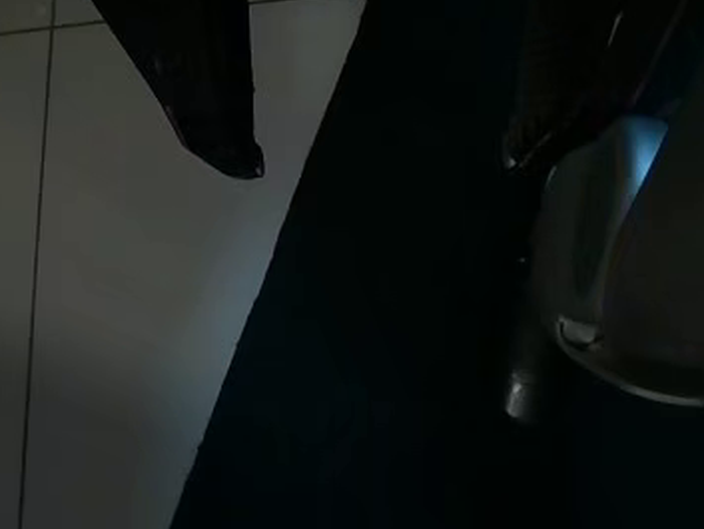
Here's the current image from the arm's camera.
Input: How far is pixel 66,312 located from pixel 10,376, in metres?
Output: 0.079 m.
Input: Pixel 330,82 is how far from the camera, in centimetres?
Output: 75.1 cm.
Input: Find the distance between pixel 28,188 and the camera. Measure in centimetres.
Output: 76.9 cm.
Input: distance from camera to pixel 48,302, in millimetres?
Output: 738 mm.
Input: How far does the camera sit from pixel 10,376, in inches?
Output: 28.6 in.
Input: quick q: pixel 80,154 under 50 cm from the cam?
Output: No.
